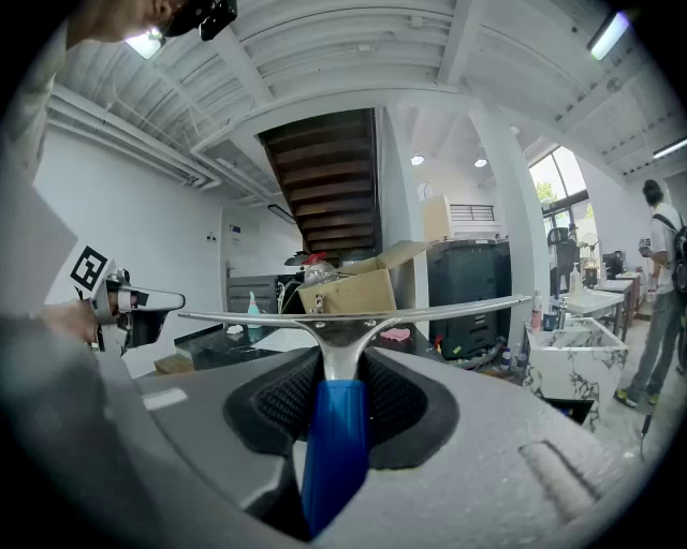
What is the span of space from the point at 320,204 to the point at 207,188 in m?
1.70

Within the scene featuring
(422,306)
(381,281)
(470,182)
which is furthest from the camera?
(470,182)

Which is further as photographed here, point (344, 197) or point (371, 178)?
point (344, 197)

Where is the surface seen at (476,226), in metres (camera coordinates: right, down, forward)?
(5.079, -1.704, 5.104)

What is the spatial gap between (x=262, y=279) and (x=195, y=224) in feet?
6.07

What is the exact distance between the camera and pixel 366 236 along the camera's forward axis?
2.67m

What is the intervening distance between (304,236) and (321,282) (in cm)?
182.3

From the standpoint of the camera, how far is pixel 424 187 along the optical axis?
521.6 cm

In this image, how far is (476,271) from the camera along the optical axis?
3.353 ft

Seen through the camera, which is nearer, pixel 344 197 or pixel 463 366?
pixel 463 366

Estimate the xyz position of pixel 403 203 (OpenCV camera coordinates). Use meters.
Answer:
(0.464, -0.533, 1.176)

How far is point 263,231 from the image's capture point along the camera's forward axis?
3.46 m

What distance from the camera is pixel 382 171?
1.93 metres

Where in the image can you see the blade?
(354, 316)

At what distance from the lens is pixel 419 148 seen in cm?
414.7

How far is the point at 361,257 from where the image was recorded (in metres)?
1.86

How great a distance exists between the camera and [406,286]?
1.29m

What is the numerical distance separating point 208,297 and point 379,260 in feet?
8.20

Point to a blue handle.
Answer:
(334, 440)
